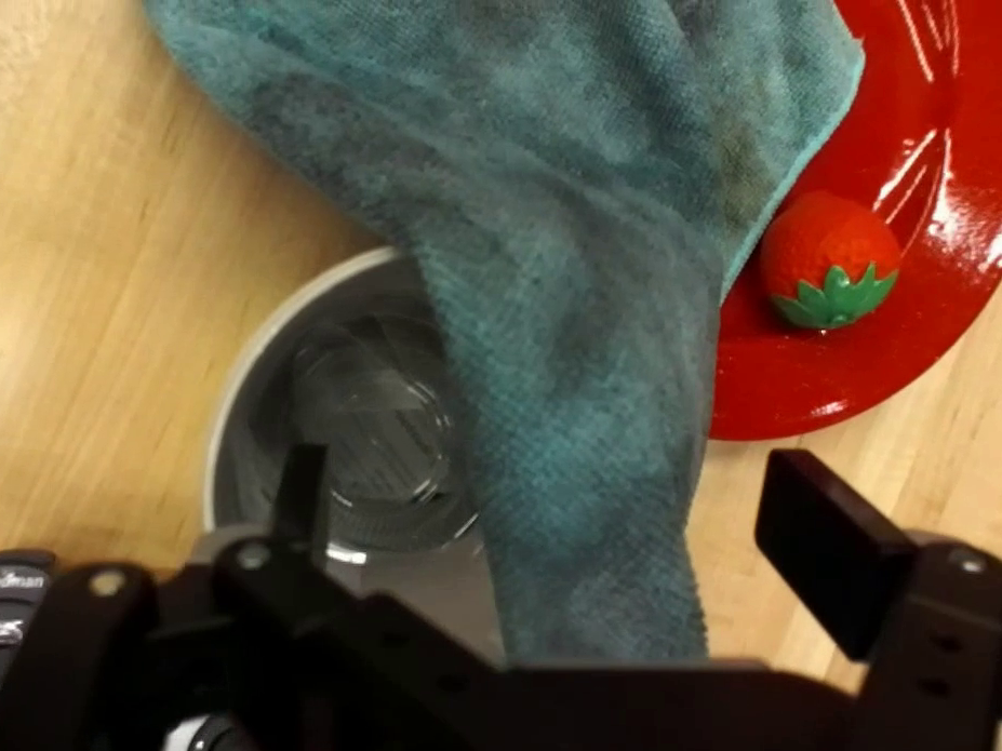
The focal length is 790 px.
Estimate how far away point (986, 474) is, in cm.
34.3
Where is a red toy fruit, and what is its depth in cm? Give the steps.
Position in the image: (829, 260)
Edge pixels: (779, 216), (873, 310)
Size in the image = sqrt((873 - 779)^2 + (310 - 216)^2) = 133 px
Actual size: about 4.6 cm
Distance = focal length * actual size / size in the image = 790 * 4.6 / 133 = 27.3 cm
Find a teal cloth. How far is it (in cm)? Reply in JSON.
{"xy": [564, 303], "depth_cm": 14.4}
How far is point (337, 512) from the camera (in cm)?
24.3
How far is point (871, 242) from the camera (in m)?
0.268
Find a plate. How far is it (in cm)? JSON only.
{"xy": [996, 184], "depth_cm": 30.4}
